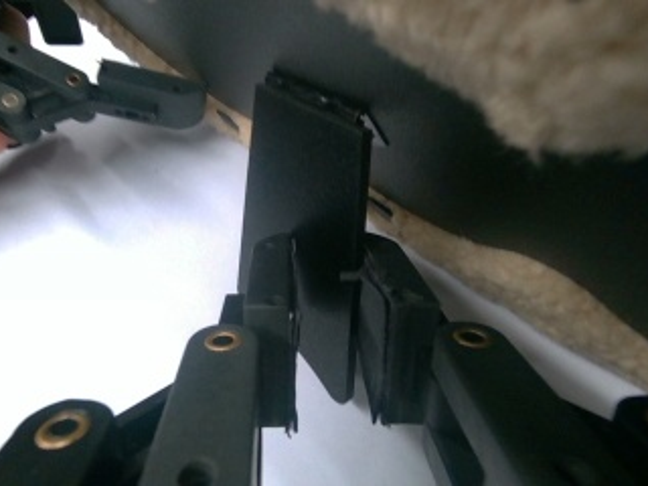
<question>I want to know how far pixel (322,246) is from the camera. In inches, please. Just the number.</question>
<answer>3.7</answer>
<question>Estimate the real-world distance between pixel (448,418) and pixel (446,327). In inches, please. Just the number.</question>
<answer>0.6</answer>
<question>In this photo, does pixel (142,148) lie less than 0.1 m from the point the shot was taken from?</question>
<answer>No.</answer>
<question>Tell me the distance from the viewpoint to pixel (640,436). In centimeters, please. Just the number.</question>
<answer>5.6</answer>
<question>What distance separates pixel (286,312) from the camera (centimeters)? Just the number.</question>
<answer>7.2</answer>
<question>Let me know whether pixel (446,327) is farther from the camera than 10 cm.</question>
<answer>No.</answer>
